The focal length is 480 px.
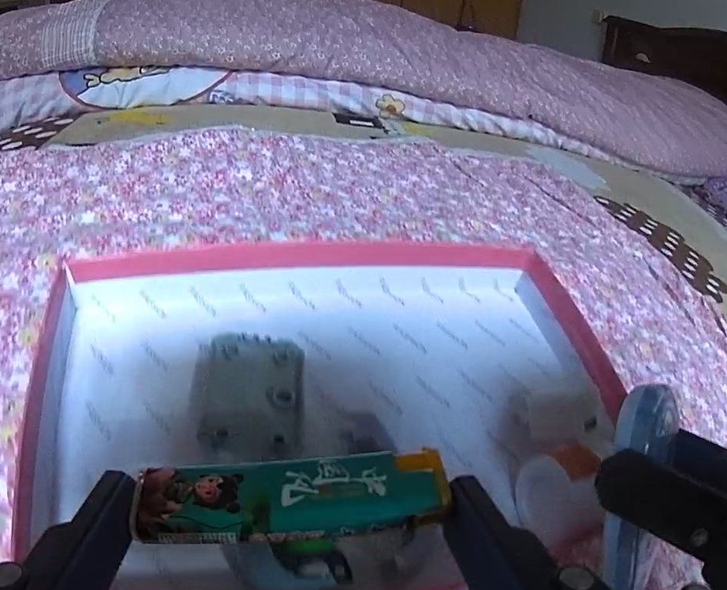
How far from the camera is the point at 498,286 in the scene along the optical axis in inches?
12.11

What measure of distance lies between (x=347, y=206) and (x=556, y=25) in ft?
8.844

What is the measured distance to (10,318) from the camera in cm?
21.0

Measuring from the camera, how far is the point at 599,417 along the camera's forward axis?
20.6 centimetres

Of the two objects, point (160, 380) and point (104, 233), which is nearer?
point (160, 380)

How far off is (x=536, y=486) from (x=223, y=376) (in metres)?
0.148

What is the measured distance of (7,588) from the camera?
5.1 cm

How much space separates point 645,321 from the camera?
1.123 ft

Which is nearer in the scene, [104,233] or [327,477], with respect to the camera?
[327,477]

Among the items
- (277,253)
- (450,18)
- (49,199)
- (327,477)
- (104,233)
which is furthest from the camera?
(450,18)

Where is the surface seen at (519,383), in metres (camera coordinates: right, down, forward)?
(0.089, 0.047, 0.254)

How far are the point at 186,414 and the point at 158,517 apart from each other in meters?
0.104

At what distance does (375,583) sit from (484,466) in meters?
0.079

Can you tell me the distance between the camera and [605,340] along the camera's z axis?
0.311 m

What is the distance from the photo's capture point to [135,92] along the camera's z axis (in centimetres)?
63.1

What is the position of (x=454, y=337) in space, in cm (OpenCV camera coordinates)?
(5.2, 2.3, 26.7)

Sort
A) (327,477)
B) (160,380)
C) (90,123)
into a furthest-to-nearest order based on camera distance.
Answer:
(90,123) > (160,380) > (327,477)

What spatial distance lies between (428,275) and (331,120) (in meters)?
0.491

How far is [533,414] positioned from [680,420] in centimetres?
14.9

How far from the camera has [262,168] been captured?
0.414 meters

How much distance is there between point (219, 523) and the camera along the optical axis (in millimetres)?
96

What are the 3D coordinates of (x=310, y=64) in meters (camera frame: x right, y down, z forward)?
(-0.070, -0.367, 0.686)

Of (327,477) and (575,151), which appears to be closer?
(327,477)
